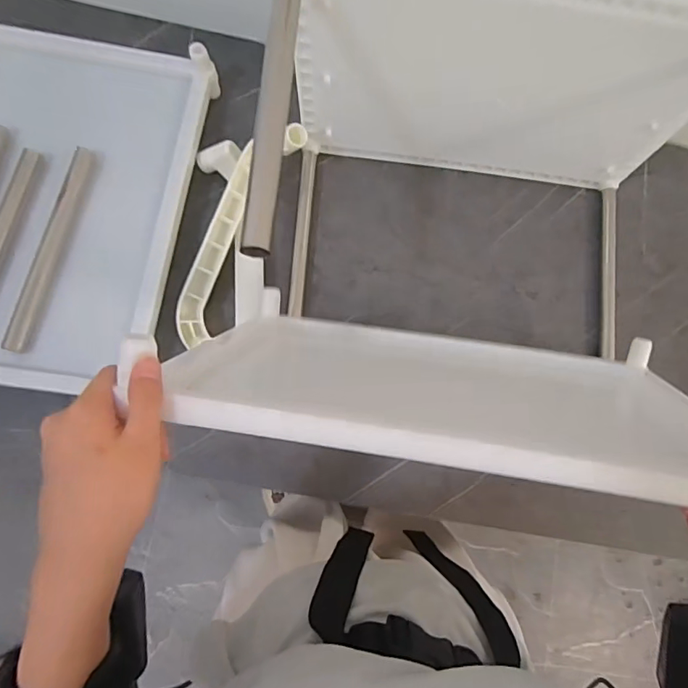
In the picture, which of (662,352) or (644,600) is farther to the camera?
(644,600)

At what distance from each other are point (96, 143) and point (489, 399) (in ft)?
1.882

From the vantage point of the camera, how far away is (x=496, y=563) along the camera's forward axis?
1324 millimetres

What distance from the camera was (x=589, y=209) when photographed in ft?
2.225

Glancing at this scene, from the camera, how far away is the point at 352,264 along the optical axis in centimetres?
66.2

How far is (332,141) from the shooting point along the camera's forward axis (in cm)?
65.0

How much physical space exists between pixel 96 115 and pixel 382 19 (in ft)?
1.284

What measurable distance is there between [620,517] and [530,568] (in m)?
0.881

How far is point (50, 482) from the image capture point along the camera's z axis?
0.968 ft

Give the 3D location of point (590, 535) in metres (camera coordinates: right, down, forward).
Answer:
(0.311, 0.240, 0.576)

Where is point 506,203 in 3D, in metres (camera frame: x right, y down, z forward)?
(0.237, -0.200, 0.689)

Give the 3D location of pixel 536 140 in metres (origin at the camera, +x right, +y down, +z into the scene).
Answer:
(0.253, -0.262, 0.621)

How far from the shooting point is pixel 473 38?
48.4cm

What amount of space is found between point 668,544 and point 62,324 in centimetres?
76.4

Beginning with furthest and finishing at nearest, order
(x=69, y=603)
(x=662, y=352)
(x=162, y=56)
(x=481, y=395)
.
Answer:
(x=162, y=56), (x=662, y=352), (x=481, y=395), (x=69, y=603)

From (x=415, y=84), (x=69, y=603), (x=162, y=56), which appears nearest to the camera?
(x=69, y=603)

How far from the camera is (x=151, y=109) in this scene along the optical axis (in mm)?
677

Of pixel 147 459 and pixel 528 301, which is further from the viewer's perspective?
pixel 528 301

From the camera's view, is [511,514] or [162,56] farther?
[162,56]

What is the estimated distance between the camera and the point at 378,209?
0.675 m

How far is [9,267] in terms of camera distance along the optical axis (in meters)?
0.617

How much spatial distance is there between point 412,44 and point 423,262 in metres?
0.257

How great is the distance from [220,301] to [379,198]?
0.836ft
